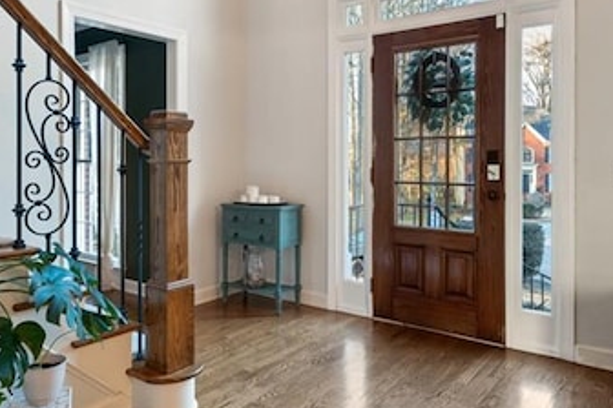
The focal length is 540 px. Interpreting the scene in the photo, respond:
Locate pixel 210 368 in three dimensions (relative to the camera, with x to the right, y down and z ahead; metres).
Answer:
(-0.54, 0.91, 3.08)

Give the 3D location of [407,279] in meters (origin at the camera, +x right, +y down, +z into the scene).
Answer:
(0.70, 0.52, 3.90)

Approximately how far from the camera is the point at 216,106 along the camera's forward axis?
4.48 meters

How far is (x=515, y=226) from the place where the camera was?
3.42 meters

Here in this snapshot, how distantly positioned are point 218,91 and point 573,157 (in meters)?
2.71

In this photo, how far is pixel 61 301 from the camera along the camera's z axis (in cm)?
161

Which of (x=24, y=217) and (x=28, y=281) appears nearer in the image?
(x=28, y=281)

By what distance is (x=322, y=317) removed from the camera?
13.4ft

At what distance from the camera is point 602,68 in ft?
10.1

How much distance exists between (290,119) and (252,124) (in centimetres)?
42

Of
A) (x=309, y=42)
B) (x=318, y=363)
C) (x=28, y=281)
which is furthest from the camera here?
(x=309, y=42)

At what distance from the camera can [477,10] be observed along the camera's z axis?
3.45m

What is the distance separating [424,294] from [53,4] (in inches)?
121

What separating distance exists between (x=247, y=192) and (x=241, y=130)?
61cm

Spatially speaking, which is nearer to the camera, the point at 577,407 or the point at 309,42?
the point at 577,407

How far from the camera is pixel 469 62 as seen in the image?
139 inches

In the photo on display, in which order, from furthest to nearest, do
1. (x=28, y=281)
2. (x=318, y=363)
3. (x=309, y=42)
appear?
(x=309, y=42) → (x=318, y=363) → (x=28, y=281)

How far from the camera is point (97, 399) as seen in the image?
2.38 meters

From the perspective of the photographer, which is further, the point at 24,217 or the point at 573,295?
the point at 573,295

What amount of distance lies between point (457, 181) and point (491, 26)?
3.31 ft

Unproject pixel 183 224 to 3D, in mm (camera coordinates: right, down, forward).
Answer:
(-567, 91, 2479)

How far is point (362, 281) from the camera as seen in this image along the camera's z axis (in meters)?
4.14

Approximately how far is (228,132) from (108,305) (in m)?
2.91
